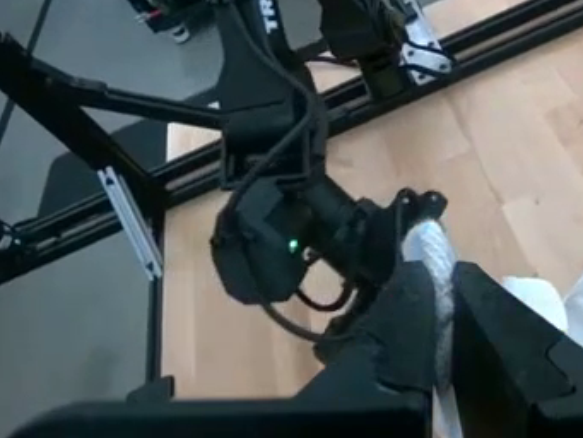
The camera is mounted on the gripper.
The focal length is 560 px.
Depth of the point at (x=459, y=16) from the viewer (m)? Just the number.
0.782
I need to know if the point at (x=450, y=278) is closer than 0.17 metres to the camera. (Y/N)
Y
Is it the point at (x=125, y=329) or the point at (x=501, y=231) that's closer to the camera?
point at (x=501, y=231)
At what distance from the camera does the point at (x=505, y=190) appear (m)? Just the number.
0.586
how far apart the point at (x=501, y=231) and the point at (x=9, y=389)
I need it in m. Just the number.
1.983
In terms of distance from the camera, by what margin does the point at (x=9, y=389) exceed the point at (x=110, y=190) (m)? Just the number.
1.320
